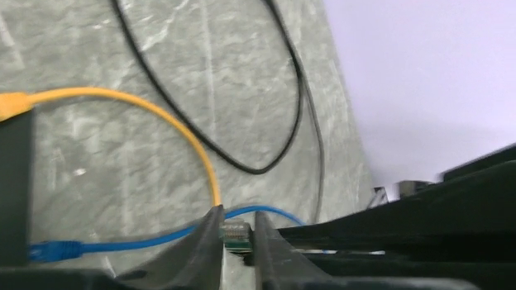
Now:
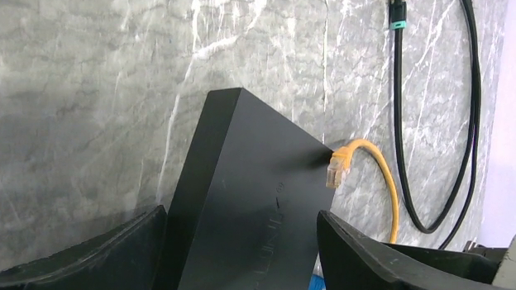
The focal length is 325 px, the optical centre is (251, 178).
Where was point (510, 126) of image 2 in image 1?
[354, 54]
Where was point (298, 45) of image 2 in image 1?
out of view
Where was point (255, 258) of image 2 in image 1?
out of view
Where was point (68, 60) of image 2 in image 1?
out of view
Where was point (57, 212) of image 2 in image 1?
out of view
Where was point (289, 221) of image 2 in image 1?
out of view
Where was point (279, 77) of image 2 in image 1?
out of view
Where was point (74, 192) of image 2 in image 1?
out of view
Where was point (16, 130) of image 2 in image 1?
out of view
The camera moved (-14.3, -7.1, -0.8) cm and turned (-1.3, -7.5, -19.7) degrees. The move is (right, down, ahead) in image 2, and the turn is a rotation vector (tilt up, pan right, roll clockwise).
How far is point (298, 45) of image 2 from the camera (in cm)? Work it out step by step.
Same point in image 1: out of view, so can't triangulate
Estimated depth ≈ 20.7 cm
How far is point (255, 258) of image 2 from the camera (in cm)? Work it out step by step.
Same point in image 1: out of view, so can't triangulate
Estimated depth ≈ 16.6 cm
